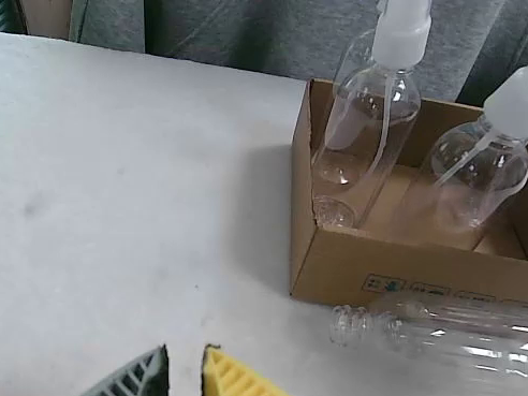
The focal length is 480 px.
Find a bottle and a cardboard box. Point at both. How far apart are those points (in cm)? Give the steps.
Bottle: at (376, 107), depth ~ 23.3 cm
Cardboard box: at (339, 265), depth ~ 23.4 cm
Gap across the image ~ 7.8 cm
Depth gap = 23.4 - 23.3 = 0.1 cm
Straight-line distance = sqrt(gap across the image**2 + depth gap**2) = sqrt(7.8**2 + 0.1**2) = 7.8 cm
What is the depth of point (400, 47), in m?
0.215
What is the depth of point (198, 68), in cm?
42.1
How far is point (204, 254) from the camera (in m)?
0.270
